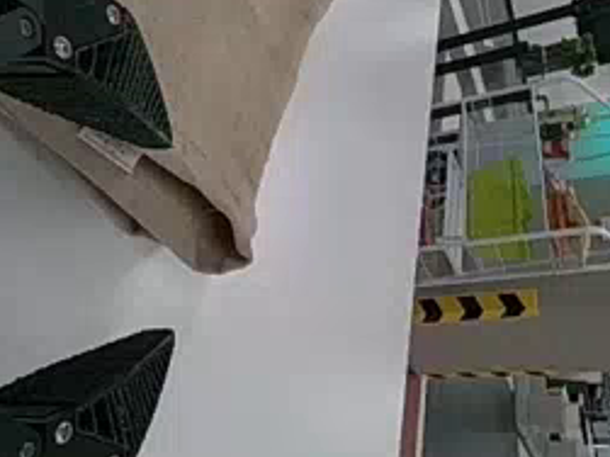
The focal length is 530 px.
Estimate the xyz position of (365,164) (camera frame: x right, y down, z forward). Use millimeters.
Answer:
(72, -75, 614)

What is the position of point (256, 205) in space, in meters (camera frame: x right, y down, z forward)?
(-0.035, -0.017, 0.406)

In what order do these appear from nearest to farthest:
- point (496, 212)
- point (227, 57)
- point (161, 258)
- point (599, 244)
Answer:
point (161, 258) < point (227, 57) < point (496, 212) < point (599, 244)

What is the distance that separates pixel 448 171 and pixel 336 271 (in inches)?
80.67

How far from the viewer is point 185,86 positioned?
33.1 centimetres

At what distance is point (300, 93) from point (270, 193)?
119 mm

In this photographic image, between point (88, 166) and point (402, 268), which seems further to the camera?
point (402, 268)

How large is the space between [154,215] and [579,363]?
111.72 inches

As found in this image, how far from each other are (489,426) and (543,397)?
2.00 m

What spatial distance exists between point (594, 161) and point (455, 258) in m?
0.86

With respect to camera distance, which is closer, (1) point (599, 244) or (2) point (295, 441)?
(2) point (295, 441)

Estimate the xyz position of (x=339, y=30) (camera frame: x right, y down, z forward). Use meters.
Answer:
(0.039, -0.222, 0.592)

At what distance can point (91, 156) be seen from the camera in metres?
0.27

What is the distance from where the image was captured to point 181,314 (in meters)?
0.32

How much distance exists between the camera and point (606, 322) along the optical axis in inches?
87.70

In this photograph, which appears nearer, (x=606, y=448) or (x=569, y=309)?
(x=569, y=309)

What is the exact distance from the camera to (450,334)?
2.60m

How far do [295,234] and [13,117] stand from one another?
0.796 feet

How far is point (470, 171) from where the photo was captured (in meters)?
1.98

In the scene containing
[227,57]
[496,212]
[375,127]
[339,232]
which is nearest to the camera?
[227,57]

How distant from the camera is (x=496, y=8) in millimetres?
9031

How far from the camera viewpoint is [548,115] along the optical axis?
76.76 inches

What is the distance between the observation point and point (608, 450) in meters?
8.67
